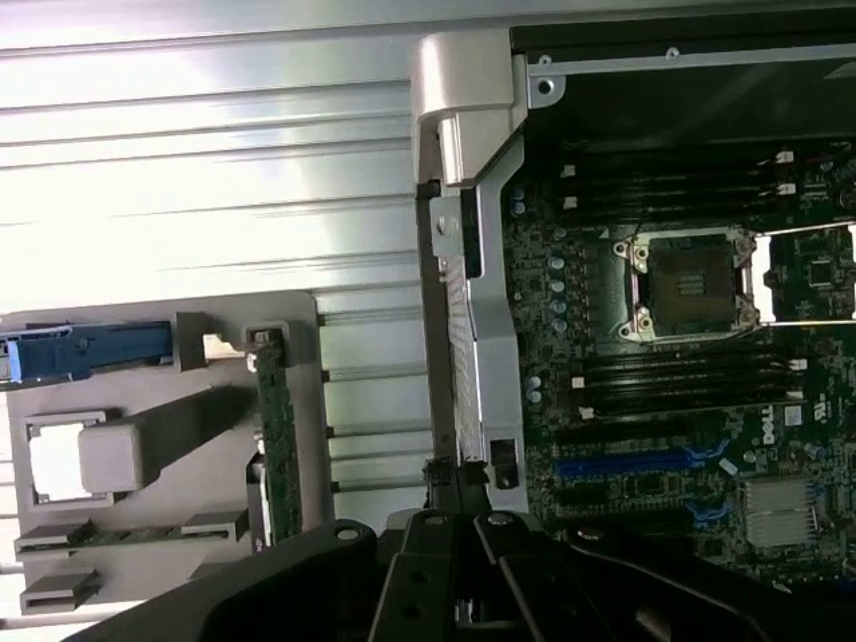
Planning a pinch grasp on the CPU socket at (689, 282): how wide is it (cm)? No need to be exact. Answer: approximately 8 cm
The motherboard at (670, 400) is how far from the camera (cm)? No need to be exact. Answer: approximately 35 cm
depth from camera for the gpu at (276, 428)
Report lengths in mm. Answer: approximately 305 mm
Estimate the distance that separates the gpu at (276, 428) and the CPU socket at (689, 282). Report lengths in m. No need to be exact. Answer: approximately 0.28 m
